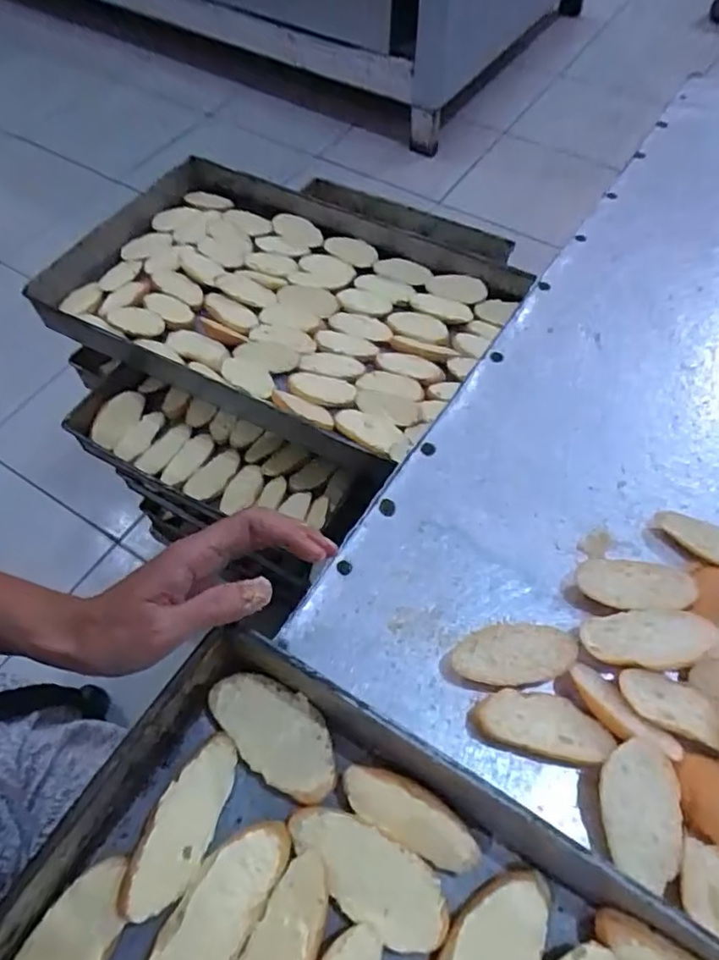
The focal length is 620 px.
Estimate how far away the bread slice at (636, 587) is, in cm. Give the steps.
Opposite edges: (575, 583), (697, 588)
Physical size: about 8.5 cm
Size in pixels = sqrt((697 - 575)^2 + (588 - 583)^2) = 122 px
Depth = focal length * physical size / size in pixels = 620 * 8.5 / 122 = 43.2 cm
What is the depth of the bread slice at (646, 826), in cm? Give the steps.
Opposite edges: (639, 738), (654, 894)
Physical size: about 8.9 cm
Size in pixels = sqrt((654 - 639)^2 + (894 - 738)^2) = 157 px
Depth = focal length * physical size / size in pixels = 620 * 8.9 / 157 = 35.1 cm
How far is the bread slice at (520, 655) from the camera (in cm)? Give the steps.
Opposite edges: (448, 655), (578, 655)
Physical size: about 8.7 cm
Size in pixels = 578 - 448 = 130 px
Depth = focal length * physical size / size in pixels = 620 * 8.7 / 130 = 41.5 cm
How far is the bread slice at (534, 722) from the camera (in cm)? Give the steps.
Opposite edges: (471, 709), (616, 745)
Physical size: about 9.4 cm
Size in pixels = sqrt((616 - 471)^2 + (745 - 709)^2) = 149 px
Depth = focal length * physical size / size in pixels = 620 * 9.4 / 149 = 39.1 cm
